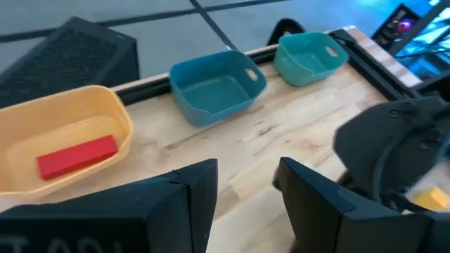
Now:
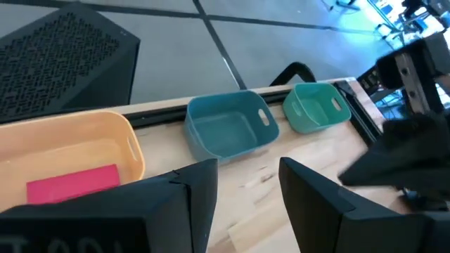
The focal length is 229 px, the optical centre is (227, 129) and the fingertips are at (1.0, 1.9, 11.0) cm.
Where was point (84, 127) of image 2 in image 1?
[78, 105]
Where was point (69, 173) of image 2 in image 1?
[72, 146]
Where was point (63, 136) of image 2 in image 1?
[62, 116]
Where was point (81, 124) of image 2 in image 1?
[74, 101]
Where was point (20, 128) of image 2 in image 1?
[20, 109]
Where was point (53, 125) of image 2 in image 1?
[49, 104]
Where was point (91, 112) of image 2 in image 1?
[81, 89]
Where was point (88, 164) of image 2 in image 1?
[88, 137]
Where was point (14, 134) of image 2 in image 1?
[17, 115]
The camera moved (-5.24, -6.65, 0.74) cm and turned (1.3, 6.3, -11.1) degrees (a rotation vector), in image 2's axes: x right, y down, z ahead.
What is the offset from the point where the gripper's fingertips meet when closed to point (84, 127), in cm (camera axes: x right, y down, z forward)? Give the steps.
Same point in image 1: (78, 105)
Lens distortion: small
Without the rotation = (78, 105) rotated by (-1.3, -6.3, 11.1) degrees = (48, 75)
Shift in y = 75 - 127 = -52 px
Pixels from centre = 75 - 129 = -54 px
Depth = (focal length * move down - pixels from centre * move ahead) / shift = (229 * (-6.65) - (-54) * 0.74) / (-52) = (-1522.85 - (-39.96)) / (-52) = -1482.89 / (-52) = 28.5 cm
Right of the camera ~ -18.0 cm
Down from the camera ~ -0.2 cm
Offset = (right, down, depth) - fingertips = (-18.0, -0.2, 28.5) - (1.0, 1.9, 11.0) = (-19.0, -2.1, 17.5) cm
Between the fingers? no
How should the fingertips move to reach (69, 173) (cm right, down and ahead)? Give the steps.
Same point in image 1: (72, 146)
Lens distortion: small
Without the rotation = (72, 146) rotated by (-1.3, -6.3, 11.1) degrees = (31, 117)
Shift in y = 117 - 173 = -56 px
Pixels from centre = 117 - 129 = -12 px
Depth = (focal length * move down - pixels from centre * move ahead) / shift = (229 * (-6.65) - (-12) * 0.74) / (-56) = (-1522.85 - (-8.88)) / (-56) = -1513.97 / (-56) = 27.0 cm
Right of the camera ~ -18.8 cm
Down from the camera ~ 5.4 cm
Offset = (right, down, depth) - fingertips = (-18.8, 5.4, 27.0) - (1.0, 1.9, 11.0) = (-19.8, 3.5, 16.0) cm
Between the fingers? no
